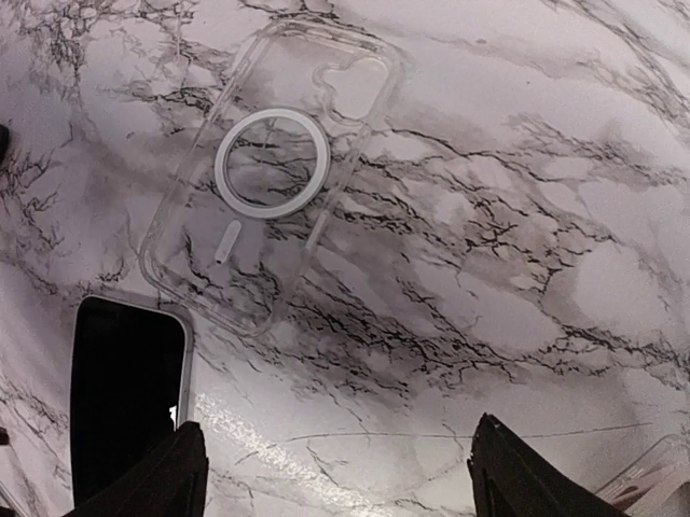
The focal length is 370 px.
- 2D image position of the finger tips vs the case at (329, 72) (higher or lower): Lower
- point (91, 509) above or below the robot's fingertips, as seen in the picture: Below
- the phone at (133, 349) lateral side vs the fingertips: Left
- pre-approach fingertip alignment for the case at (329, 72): Left by 0.2 inches, up by 3.7 inches
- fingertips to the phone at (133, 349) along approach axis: 2.4 inches
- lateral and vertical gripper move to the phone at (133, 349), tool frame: Left by 3.9 inches, down by 0.8 inches
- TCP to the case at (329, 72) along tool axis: 5.3 inches
